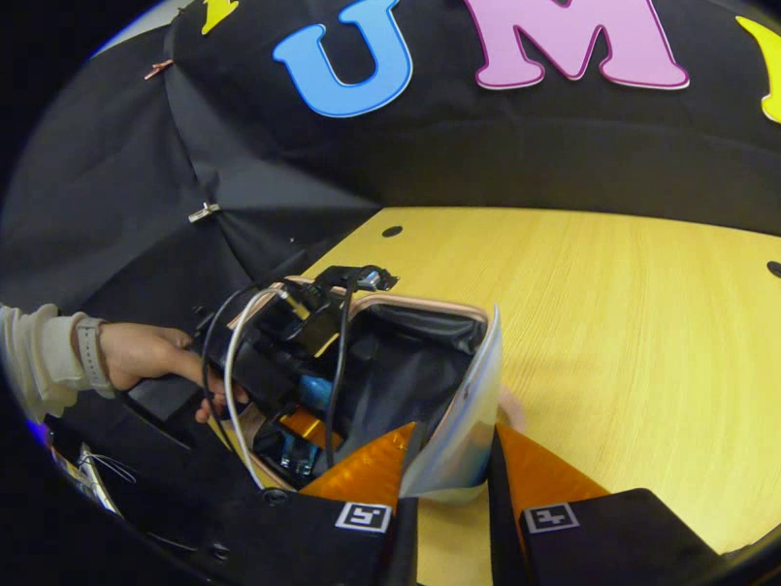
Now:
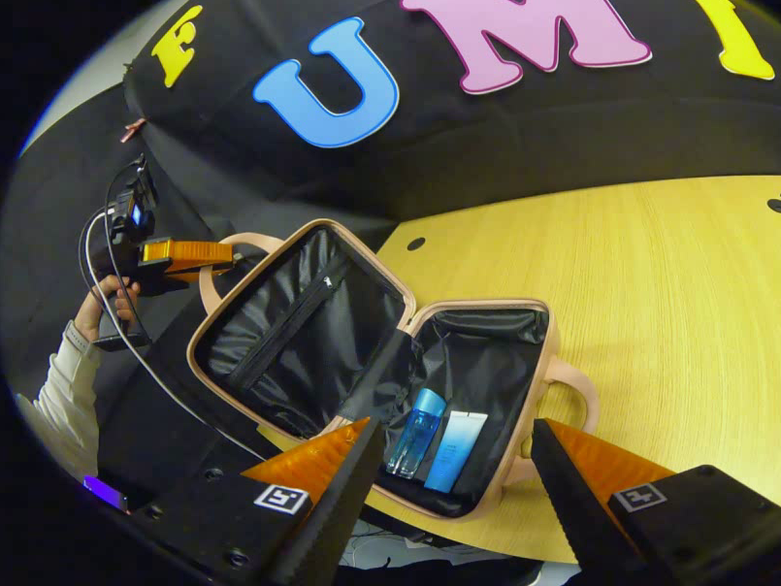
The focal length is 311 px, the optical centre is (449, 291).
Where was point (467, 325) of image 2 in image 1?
[402, 323]
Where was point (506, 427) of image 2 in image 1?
[422, 437]
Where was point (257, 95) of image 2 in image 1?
[276, 53]
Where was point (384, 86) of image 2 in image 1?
[399, 65]
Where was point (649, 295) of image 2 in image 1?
[617, 333]
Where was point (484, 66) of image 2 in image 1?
[506, 62]
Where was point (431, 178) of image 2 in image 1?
[423, 167]
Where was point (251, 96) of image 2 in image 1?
[271, 53]
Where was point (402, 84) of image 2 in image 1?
[417, 66]
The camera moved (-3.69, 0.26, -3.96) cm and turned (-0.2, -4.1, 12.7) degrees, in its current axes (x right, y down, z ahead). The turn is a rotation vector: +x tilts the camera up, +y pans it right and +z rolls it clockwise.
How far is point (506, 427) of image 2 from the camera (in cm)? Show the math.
Same point in image 1: (422, 437)
Lens distortion: too large to triangulate
Depth ~ 34.2 cm
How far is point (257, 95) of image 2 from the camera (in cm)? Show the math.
Same point in image 1: (276, 53)
Lens distortion: too large to triangulate
Depth ~ 48.9 cm
